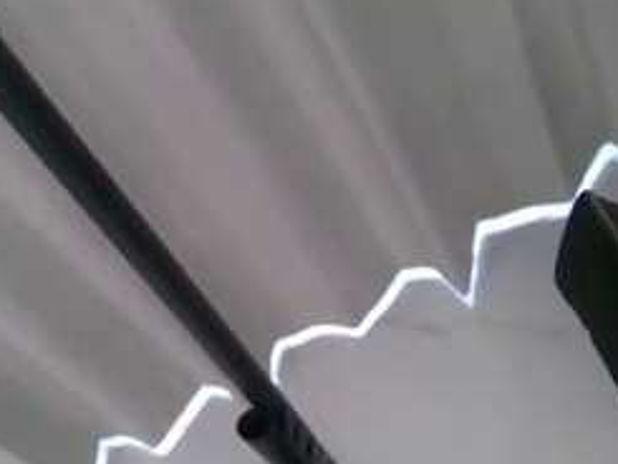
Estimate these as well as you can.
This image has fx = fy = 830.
Relative to the camera, the spot at [142, 326] is deeper than the spot at [21, 195] by 24 cm.
The spot at [8, 460] lies at roughly 125 cm from the camera.
The camera's distance to the spot at [442, 427] comes out to 124 cm.
In camera coordinates, the spot at [326, 243] has a depth of 129 cm.
The distance between the lens and the spot at [518, 311] is 132 cm.
Straight-line distance, the spot at [8, 460] to the spot at [21, 195]: 50 cm.
